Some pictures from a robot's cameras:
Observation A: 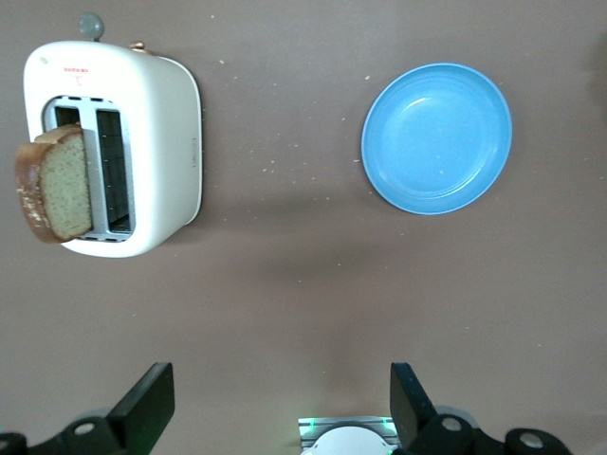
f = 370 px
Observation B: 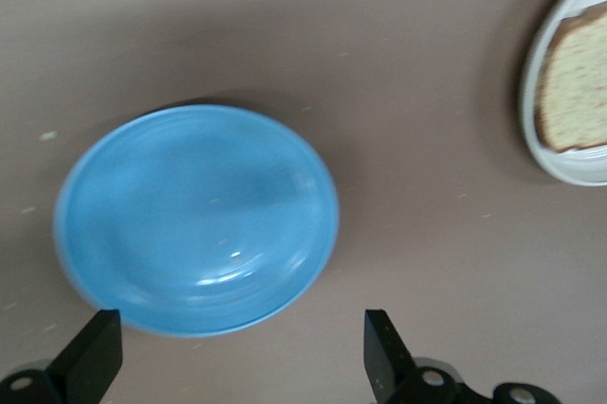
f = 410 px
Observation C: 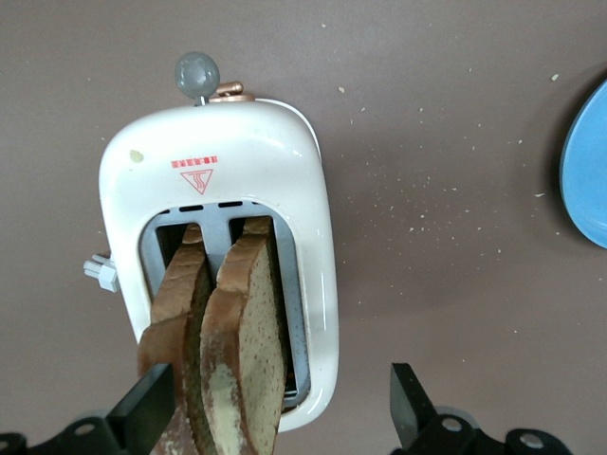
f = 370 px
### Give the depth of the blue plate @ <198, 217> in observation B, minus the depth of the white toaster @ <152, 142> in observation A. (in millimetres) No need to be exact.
-55 mm

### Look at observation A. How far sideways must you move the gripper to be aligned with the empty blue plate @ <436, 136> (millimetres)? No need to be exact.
189 mm to the right

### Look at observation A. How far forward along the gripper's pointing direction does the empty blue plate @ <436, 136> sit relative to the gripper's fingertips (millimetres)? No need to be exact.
Around 358 mm

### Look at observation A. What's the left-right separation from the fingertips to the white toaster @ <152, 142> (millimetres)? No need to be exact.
147 mm to the left

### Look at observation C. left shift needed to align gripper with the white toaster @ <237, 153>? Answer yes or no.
Yes

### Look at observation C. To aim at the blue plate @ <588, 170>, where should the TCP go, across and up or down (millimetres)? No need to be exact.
285 mm to the right, 105 mm up

